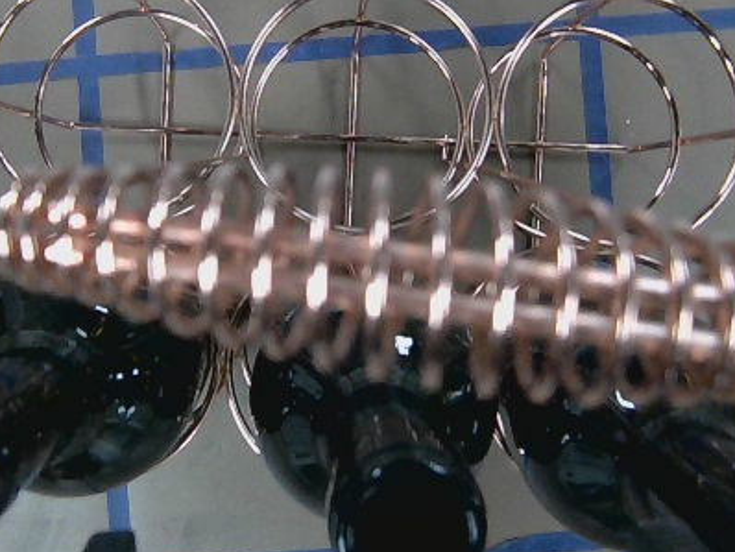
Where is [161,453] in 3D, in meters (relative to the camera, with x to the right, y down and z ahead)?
(-0.059, 0.050, 0.243)

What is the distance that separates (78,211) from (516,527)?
13.70 inches

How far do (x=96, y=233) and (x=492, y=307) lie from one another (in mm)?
53

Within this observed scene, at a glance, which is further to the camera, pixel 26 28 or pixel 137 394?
pixel 26 28

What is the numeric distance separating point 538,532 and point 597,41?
23.2 centimetres

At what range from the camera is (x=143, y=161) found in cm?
39.4

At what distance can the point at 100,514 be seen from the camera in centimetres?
40.1

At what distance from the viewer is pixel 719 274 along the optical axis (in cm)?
12.3

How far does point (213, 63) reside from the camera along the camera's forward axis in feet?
1.284

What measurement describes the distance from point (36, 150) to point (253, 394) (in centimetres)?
20.6

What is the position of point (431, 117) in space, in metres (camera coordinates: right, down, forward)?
(0.030, -0.074, 0.398)

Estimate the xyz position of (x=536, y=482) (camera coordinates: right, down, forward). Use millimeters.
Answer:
(51, 62, 264)

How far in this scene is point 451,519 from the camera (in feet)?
0.495

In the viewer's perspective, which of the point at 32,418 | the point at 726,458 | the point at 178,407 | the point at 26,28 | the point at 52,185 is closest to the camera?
the point at 52,185

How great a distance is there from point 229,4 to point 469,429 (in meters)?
0.248

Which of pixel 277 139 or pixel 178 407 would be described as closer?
pixel 178 407

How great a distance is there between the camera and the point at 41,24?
38.6 centimetres

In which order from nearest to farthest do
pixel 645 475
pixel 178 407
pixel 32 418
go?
pixel 32 418 < pixel 645 475 < pixel 178 407

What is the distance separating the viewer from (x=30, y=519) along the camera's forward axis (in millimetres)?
399

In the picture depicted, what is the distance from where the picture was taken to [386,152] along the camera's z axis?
1.308 ft

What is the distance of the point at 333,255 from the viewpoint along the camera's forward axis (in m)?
0.110

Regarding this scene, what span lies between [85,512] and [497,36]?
0.968 ft

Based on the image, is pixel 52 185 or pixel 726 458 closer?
pixel 52 185
